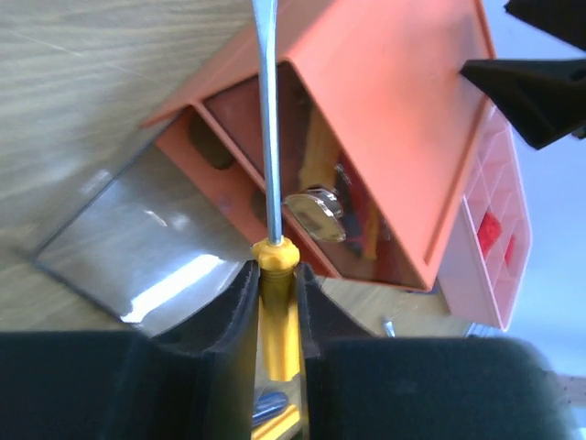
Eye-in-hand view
Query: How much larger is the depth of pixel (545, 346) than that of pixel (104, 205)?
Result: Pixel (545, 346) is farther from the camera than pixel (104, 205) by 23.0 in.
Query: Pixel (27, 292) — depth?
Result: The range from the camera to pixel (27, 292) is 7.8 in.
Query: Quick check: how far is pixel (243, 92) from pixel (140, 61)?
Result: The segment joining pixel (243, 92) and pixel (140, 61) has a length of 4.8 in.
Query: Which would the camera see as farther away: pixel (140, 61) or pixel (59, 291)?
Result: Given pixel (140, 61) and pixel (59, 291), the farther one from the lens is pixel (140, 61).
Query: In three-dimensional space, how far apart are pixel (545, 346) and pixel (59, 291)?
Result: Pixel (59, 291) lies at a distance from pixel (545, 346) of about 37.8 in.
